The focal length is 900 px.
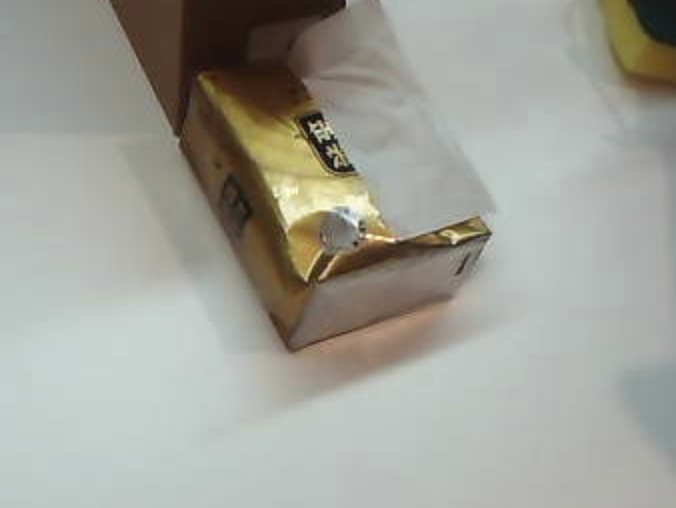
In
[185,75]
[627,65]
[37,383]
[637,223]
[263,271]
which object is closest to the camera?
[37,383]

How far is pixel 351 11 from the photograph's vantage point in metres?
0.475

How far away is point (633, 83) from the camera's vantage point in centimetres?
60.6

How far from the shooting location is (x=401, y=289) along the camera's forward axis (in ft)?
1.442

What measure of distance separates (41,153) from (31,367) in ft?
0.416

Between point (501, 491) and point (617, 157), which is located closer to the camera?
point (501, 491)

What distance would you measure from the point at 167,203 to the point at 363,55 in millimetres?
125

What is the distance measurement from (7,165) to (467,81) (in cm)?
27.9

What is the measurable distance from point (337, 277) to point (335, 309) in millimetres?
27

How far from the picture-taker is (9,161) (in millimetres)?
464

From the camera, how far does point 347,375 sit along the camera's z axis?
438 millimetres

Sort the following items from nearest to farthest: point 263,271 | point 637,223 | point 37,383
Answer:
1. point 37,383
2. point 263,271
3. point 637,223

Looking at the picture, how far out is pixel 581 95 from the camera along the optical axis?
58.9 cm

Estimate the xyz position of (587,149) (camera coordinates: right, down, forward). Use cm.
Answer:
(14.7, -6.1, 56.2)

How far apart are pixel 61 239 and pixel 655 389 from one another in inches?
12.16

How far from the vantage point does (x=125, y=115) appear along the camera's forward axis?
49.9 cm

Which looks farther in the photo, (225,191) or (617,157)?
(617,157)

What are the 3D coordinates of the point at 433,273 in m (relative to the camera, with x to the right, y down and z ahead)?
(0.045, 0.009, 0.442)

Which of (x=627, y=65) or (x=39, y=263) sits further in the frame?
(x=627, y=65)

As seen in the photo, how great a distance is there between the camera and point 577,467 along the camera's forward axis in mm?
438

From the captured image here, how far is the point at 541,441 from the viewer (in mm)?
441

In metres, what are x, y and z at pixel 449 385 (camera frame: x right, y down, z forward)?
(0.054, 0.064, 0.448)

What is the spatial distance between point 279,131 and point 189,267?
8.2 cm
